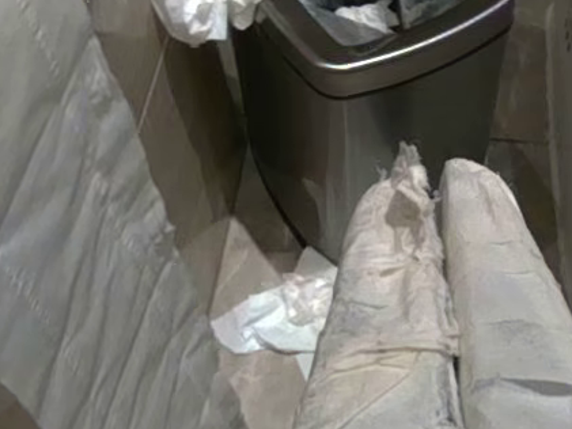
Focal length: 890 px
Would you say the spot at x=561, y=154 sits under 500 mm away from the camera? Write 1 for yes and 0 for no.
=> 0
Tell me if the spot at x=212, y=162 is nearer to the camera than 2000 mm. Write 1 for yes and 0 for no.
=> 1
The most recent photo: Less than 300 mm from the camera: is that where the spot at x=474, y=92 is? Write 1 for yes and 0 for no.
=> 0
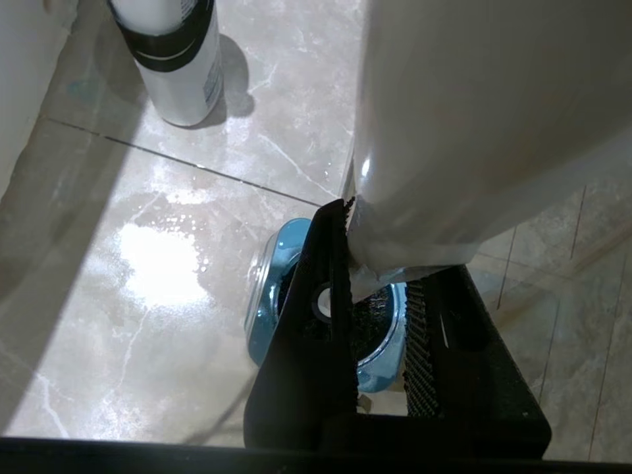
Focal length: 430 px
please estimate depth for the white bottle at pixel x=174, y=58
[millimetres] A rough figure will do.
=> About 314 mm
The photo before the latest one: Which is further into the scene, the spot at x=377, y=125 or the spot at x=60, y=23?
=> The spot at x=377, y=125
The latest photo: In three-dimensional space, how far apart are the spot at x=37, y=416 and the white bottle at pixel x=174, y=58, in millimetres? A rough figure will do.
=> About 329 mm
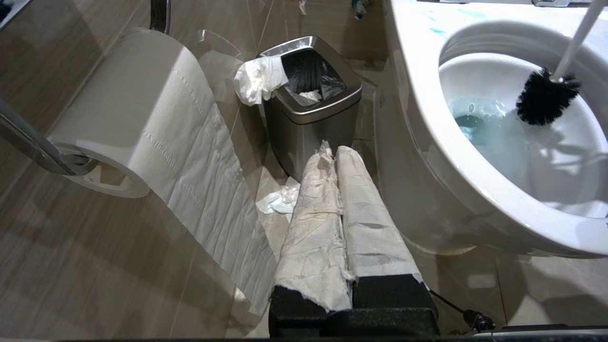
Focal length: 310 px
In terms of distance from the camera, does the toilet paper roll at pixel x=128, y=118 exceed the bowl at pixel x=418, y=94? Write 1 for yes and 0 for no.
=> 0
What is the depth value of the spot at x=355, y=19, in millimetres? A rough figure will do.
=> About 1050 mm
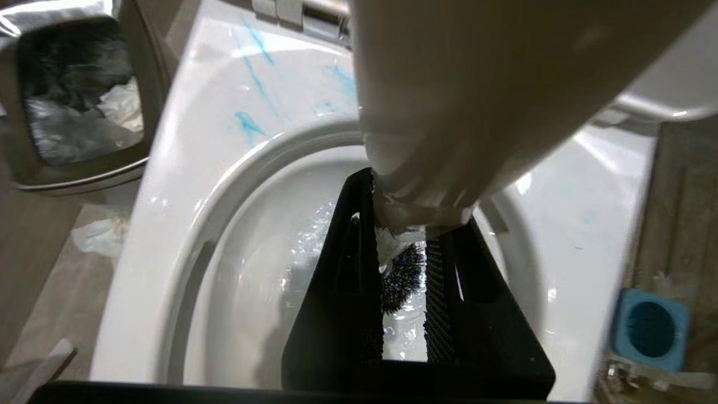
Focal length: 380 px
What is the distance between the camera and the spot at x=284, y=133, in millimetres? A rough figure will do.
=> About 303 mm
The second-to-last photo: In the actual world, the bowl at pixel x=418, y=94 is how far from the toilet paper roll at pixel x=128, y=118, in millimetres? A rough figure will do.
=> About 405 mm
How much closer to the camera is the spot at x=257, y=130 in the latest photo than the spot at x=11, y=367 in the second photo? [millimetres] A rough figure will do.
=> 78 mm
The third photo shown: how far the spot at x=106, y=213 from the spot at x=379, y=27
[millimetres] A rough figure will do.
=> About 1053 mm
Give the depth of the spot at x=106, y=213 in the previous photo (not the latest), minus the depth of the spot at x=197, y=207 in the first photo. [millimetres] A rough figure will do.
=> -509 mm
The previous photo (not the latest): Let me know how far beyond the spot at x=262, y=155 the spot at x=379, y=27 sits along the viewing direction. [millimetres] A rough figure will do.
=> About 162 mm
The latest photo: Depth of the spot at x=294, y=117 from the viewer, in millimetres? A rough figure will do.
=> About 304 mm
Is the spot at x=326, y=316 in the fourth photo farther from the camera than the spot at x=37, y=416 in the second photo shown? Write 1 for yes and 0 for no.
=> 0
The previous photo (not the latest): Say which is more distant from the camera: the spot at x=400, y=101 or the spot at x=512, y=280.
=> The spot at x=512, y=280
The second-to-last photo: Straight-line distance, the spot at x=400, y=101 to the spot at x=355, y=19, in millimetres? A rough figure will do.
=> About 673 mm
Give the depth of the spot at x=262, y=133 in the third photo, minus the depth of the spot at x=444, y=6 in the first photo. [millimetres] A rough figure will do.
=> 167 mm
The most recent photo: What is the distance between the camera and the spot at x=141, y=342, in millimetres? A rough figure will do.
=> About 268 mm
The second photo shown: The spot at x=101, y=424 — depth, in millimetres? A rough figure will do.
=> About 398 mm
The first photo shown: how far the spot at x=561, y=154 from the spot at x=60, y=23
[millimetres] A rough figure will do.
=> About 751 mm
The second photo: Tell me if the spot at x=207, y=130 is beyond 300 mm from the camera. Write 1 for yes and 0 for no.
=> 1
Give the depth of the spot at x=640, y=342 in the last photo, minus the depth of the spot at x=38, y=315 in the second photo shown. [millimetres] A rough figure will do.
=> 170 mm
